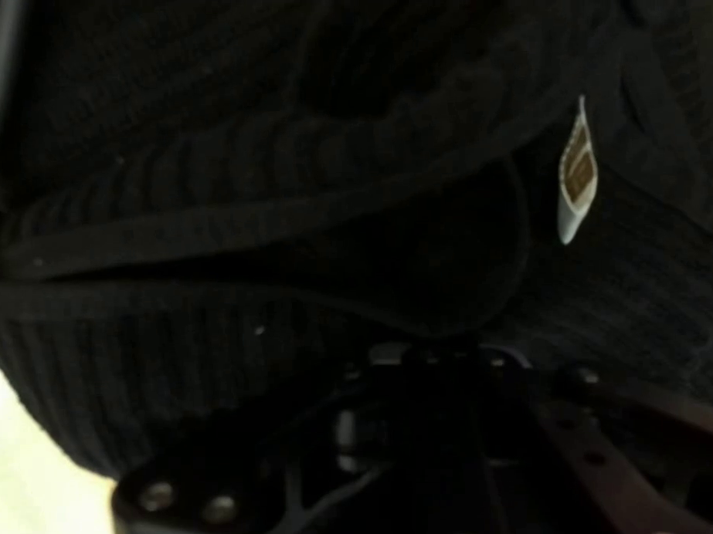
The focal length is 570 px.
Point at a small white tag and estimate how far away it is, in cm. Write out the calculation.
Position in the image: (578, 163)
Endpoints: (558, 169), (598, 170)
Size in pixels = sqrt((598 - 558)^2 + (170 - 169)^2) = 40 px
Physical size: about 1.1 cm
Distance from the camera = focal length * physical size / size in pixels = 570 * 1.1 / 40 = 15.7 cm
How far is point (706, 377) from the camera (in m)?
0.166
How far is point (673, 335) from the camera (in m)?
0.155
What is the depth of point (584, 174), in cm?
15.4
